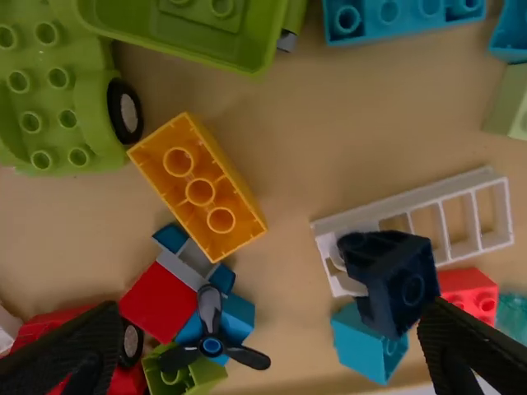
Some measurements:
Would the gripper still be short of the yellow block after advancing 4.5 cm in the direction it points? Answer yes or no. yes
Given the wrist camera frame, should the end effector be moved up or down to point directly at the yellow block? Up.
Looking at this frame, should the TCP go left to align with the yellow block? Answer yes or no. yes
